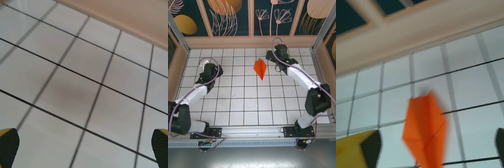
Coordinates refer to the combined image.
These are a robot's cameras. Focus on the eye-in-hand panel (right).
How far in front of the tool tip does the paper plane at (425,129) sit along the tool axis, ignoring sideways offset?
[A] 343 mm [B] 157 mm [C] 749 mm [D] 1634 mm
[B]
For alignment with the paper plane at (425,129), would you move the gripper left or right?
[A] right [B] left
[B]
